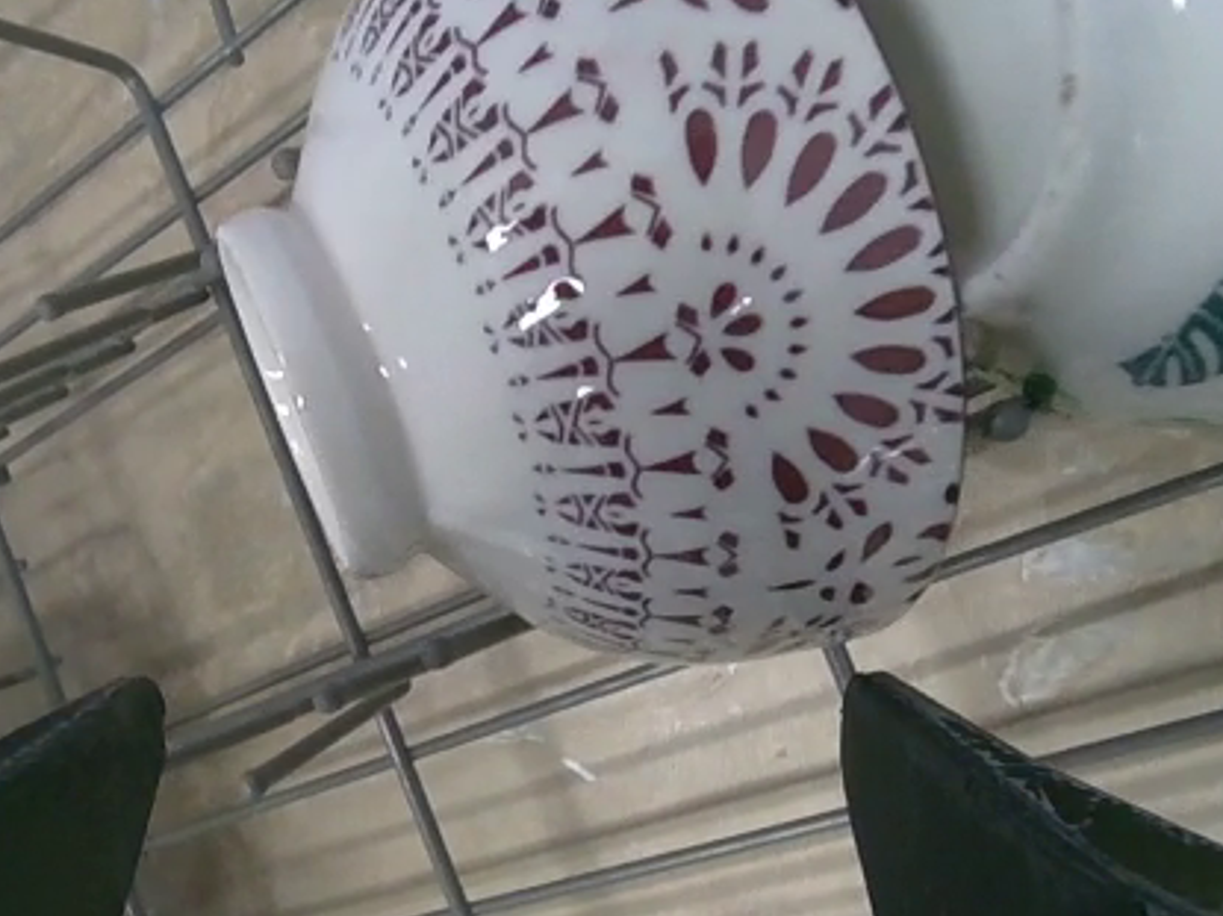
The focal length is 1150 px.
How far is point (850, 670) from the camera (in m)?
0.241
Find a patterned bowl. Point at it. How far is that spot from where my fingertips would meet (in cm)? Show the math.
Where the fingertips would meet: at (499, 701), depth ≈ 14.8 cm
Patterned bowl: at (596, 293), depth ≈ 10.8 cm
Ahead = object depth - fingertip depth = 10.8 - 14.8 = -4.0 cm
Right of the fingertips ≈ 1.1 cm
Down from the fingertips ≈ -4.5 cm
Total distance = sqrt(ahead^2 + right^2 + down^2) = sqrt((-4.0)^2 + 1.1^2 + (-4.5)^2) = 6.1 cm
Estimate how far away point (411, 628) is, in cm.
30.7
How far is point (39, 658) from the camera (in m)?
0.325
